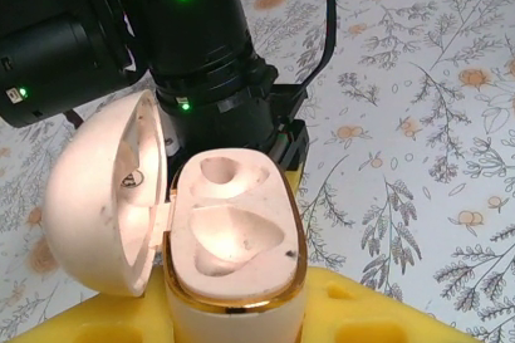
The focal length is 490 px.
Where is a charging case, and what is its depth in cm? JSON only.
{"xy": [227, 233], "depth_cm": 8.2}
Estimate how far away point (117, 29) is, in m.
0.228
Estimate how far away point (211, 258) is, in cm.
7.5
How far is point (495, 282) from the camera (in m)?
0.266
